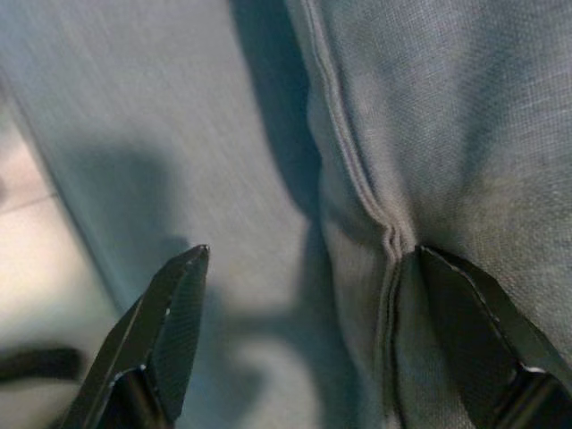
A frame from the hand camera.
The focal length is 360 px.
Order the surface at (x=475, y=58) and the surface at (x=407, y=195) by distance to the camera: which is closest?
Answer:
The surface at (x=475, y=58) is nearer the lens.
Measure how far the surface at (x=483, y=18) and the surface at (x=508, y=128) are from each other.
Answer:
Straight line: 0.025 m.
Estimate how far from the lens the surface at (x=483, y=18) is.
Answer:
About 0.079 m from the camera.
